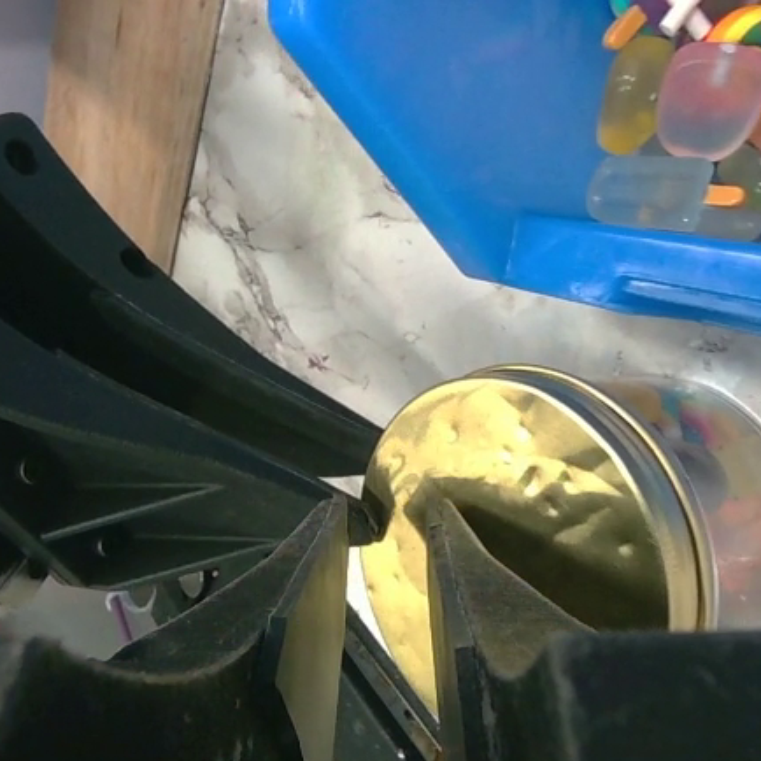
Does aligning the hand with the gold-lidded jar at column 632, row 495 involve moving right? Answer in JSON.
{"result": true}
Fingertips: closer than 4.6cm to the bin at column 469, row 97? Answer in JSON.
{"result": false}
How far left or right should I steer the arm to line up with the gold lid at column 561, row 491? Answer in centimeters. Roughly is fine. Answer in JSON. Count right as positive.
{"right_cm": 3}
